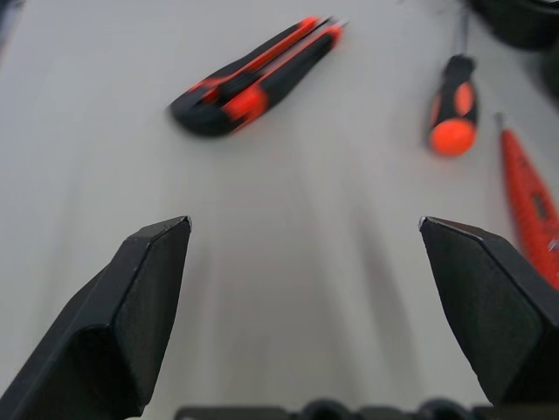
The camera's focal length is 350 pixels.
Depth reading at the utility knife at pixel column 256, row 76 in cm? Digits only. 20.0
What depth does the camera see the spot at pixel column 427, row 224 at in cm? Digits only. 9.9
How far away does the spot at pixel column 240, row 241 sit from the point where this was shot in cm? Digits only. 16.0
Estimate the true distance between the utility knife at pixel column 256, row 76 and the spot at pixel column 436, row 88. (in cm) Digits only. 11.7
The spot at pixel column 481, row 28 — depth in cm? Digits only. 25.6
